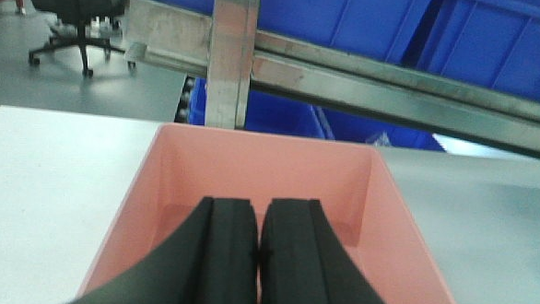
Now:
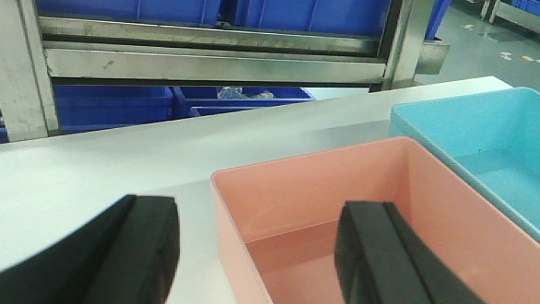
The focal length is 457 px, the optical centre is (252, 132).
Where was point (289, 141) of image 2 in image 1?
[453, 187]
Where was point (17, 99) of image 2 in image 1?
[223, 91]
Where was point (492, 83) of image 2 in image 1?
out of view
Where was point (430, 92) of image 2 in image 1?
out of view
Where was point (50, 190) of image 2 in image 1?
hidden
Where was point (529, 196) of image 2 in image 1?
out of view
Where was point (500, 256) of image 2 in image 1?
out of view
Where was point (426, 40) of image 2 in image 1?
out of view
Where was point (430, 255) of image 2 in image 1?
on the gripper
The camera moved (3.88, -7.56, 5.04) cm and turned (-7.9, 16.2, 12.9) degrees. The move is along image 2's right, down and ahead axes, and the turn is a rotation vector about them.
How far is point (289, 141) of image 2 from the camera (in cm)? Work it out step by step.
Match in image 1: (453, 187)
Lens distortion: small
Without the rotation = (453, 187) rotated by (7.9, -16.2, -12.9) degrees = (313, 93)
Parallax in y = 93 - 141 = -48 px
Pixels from centre = 93 - 132 = -39 px
Depth = (focal length · move down - pixels from centre · move ahead) / parallax = (457 · (-7.56) - (-39) · 5.04) / (-48) = (-3454.92 - (-196.56)) / (-48) = -3258.36 / (-48) = 67.9 cm
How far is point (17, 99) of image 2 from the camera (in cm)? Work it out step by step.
Match in image 1: (223, 91)
Lens distortion: small
Without the rotation = (223, 91) rotated by (7.9, -16.2, -12.9) degrees = (69, 45)
Parallax in y = 45 - 99 = -54 px
Pixels from centre = 45 - 132 = -87 px
Depth = (focal length · move down - pixels from centre · move ahead) / parallax = (457 · (-7.56) - (-87) · 5.04) / (-54) = (-3454.92 - (-438.48)) / (-54) = -3016.44 / (-54) = 55.9 cm
